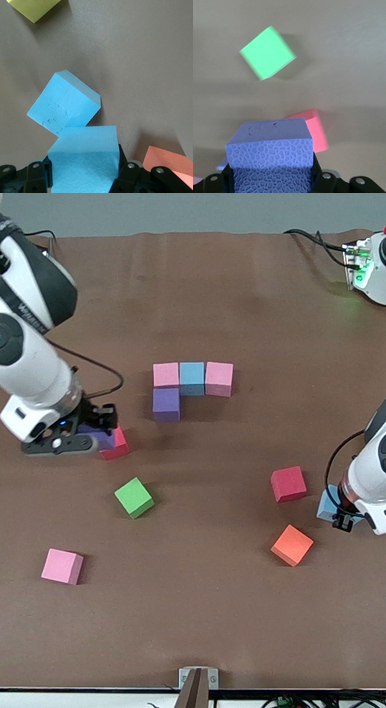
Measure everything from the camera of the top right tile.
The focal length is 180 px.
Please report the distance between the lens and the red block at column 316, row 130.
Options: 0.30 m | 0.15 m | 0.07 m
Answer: 0.30 m
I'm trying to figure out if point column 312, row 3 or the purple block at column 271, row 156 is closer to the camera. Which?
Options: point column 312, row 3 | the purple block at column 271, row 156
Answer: the purple block at column 271, row 156
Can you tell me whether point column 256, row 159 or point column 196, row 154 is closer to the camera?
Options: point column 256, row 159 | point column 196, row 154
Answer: point column 256, row 159
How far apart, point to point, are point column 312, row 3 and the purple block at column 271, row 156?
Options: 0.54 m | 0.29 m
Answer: 0.29 m
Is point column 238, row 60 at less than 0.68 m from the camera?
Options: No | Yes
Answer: Yes
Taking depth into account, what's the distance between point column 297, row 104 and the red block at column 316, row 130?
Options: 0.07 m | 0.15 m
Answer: 0.07 m
